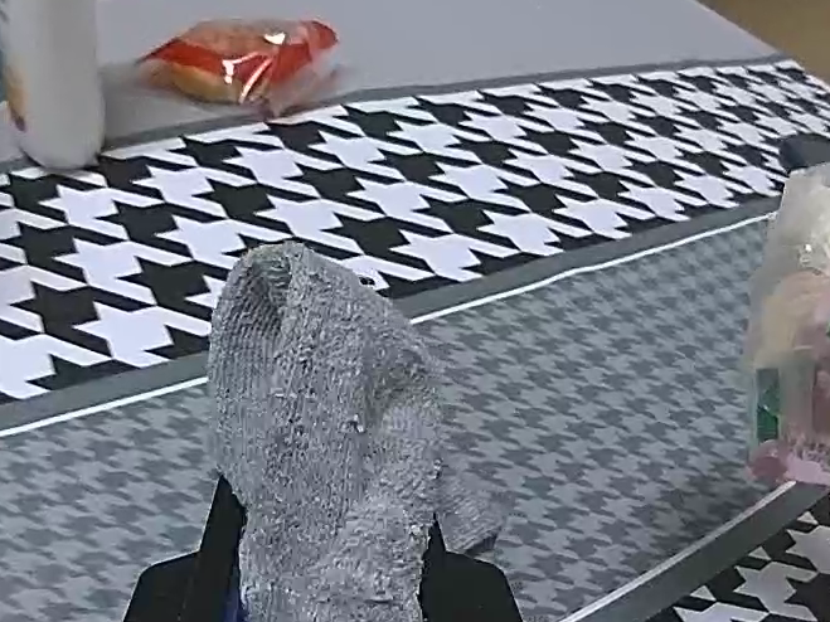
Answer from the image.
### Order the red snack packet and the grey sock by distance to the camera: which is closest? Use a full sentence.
Looking at the red snack packet and the grey sock, what sits nearer the lens is the grey sock.

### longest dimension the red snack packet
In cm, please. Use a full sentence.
Measured end to end, the red snack packet is approximately 8.6cm.

